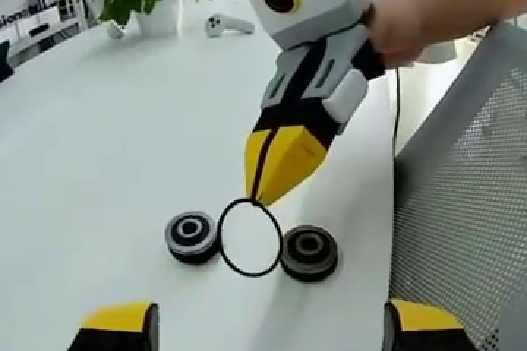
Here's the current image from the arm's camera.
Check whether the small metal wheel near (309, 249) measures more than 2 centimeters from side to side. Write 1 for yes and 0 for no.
1
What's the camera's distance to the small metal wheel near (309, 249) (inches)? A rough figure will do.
Approximately 8 inches
